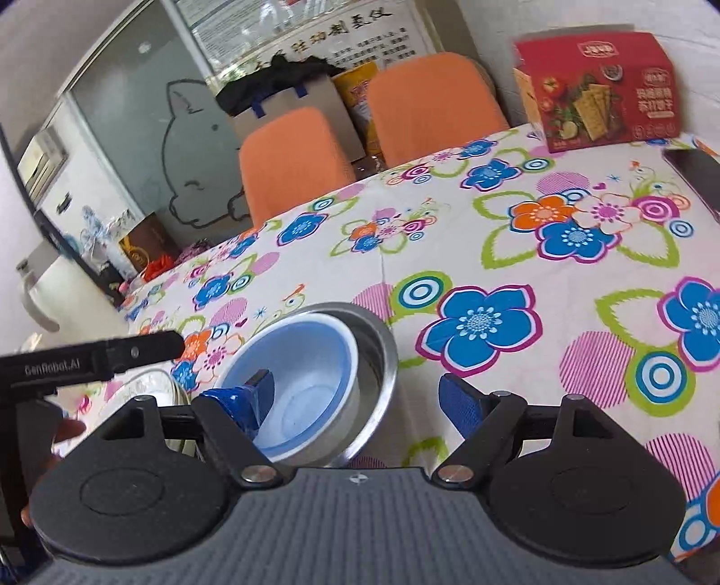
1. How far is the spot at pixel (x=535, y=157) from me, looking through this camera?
38.3cm
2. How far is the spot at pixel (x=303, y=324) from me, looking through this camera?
23.9cm
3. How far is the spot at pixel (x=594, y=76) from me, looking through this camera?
27.6cm
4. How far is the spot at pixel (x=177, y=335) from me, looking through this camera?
18.3cm
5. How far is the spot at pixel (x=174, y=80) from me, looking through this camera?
118.8cm
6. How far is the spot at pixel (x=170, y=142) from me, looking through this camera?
140.6cm
